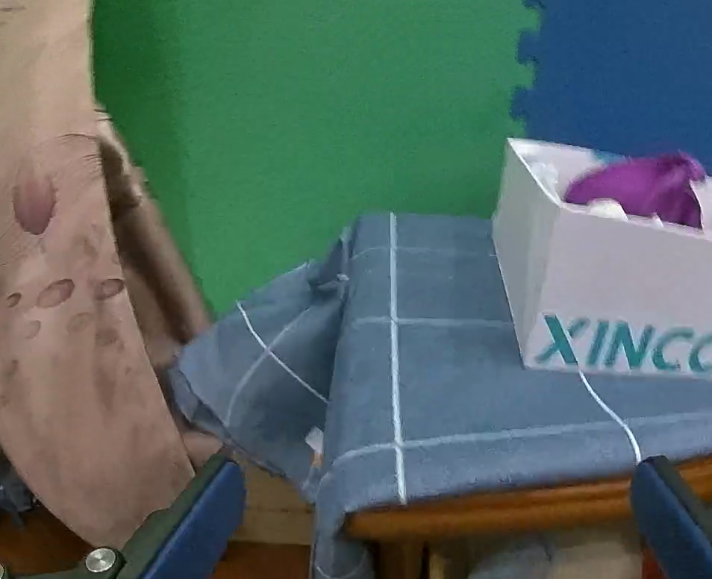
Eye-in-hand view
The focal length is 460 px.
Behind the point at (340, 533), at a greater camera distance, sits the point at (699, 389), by 39 millimeters.
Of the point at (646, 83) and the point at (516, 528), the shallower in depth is the point at (516, 528).
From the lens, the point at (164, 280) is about 637 millimeters away.
